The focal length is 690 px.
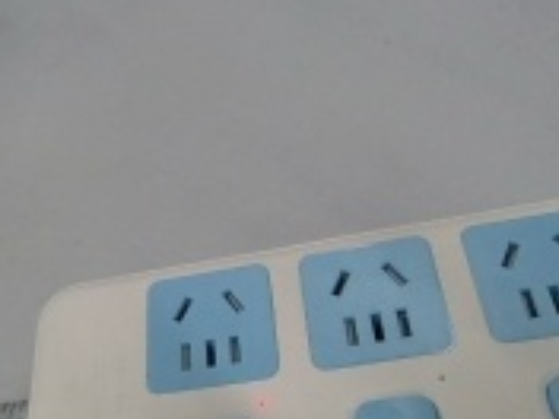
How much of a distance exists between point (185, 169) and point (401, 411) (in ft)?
0.432

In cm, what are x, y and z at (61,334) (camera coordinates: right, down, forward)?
(-6.0, 3.5, 18.4)

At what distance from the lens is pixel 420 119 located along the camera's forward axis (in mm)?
250

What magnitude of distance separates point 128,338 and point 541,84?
0.166 meters

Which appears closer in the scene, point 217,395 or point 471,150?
point 217,395

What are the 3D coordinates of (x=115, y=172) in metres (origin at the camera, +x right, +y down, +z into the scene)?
(-0.063, -0.014, 0.260)

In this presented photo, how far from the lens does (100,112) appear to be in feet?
0.927

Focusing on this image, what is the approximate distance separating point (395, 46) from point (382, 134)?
45mm

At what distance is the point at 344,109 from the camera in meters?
0.260

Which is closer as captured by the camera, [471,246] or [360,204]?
[471,246]

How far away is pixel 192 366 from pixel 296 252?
4.2 cm

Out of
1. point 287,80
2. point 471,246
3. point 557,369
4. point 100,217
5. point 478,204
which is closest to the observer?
point 557,369

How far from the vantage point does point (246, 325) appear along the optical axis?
0.579 feet

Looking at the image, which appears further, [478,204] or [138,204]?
[138,204]

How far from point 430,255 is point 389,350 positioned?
0.029 metres

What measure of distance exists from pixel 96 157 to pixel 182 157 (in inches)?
1.42

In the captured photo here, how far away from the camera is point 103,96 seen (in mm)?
288

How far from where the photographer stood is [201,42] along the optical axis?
29.8 cm

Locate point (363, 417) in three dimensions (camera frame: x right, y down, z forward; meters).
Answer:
(0.019, 0.047, 0.156)

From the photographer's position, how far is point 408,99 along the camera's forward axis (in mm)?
257

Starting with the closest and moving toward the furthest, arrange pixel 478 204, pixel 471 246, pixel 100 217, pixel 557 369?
pixel 557 369
pixel 471 246
pixel 478 204
pixel 100 217

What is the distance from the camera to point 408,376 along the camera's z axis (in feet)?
0.531

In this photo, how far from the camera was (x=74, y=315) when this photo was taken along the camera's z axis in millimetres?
187
